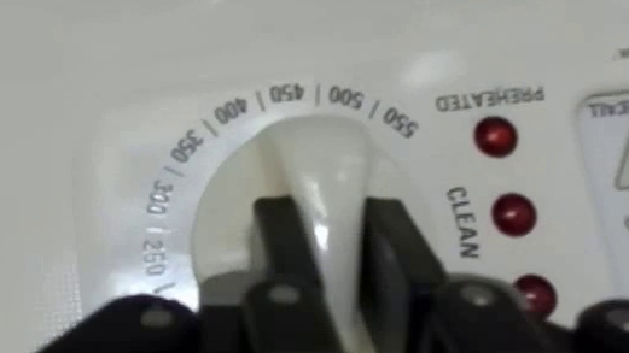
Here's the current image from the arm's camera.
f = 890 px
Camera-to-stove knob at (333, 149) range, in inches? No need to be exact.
~7 inches

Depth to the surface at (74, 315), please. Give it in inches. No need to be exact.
~7 inches

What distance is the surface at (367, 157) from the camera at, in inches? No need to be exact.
~7 inches

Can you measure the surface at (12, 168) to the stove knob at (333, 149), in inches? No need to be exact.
~3 inches

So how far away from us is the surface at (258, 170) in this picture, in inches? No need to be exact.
~8 inches

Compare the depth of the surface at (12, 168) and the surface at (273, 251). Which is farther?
the surface at (12, 168)

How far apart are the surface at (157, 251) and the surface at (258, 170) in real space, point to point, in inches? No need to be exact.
~1 inch

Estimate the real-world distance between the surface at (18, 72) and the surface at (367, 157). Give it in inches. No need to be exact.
~3 inches

